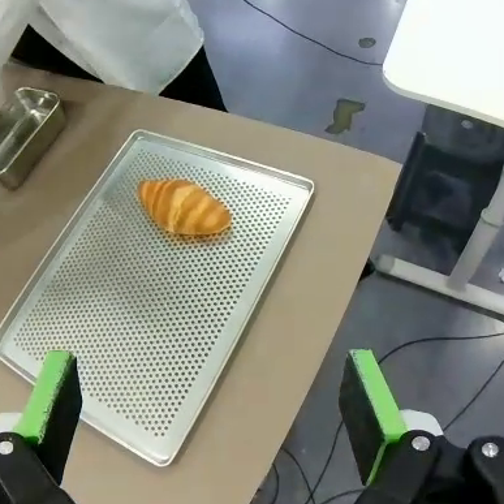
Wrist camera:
Please work out how wide the golden croissant is. Report lengths in centimetres.
Answer: Approx. 8 cm.
What depth would a depth sensor at the camera report for the perforated metal tray in centimetres?
Answer: Approx. 58 cm.
Depth of the golden croissant from the viewer in centimetres?
Answer: Approx. 60 cm.
How big is the golden croissant along its longest side in centimetres?
Answer: Approx. 12 cm.
